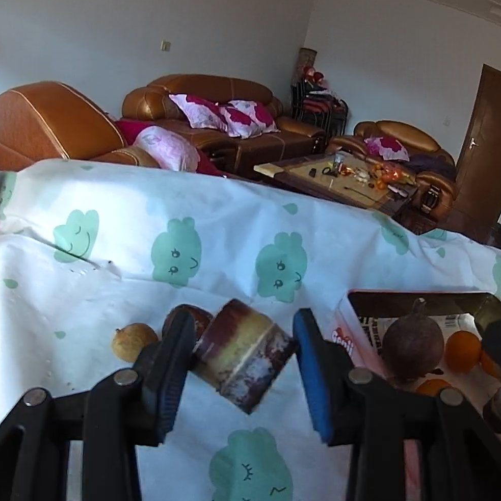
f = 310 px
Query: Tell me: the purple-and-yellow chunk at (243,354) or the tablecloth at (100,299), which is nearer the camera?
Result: The purple-and-yellow chunk.
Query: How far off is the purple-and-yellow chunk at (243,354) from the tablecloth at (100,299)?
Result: 168 millimeters.
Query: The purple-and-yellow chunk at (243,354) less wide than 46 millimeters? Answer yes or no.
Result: Yes.
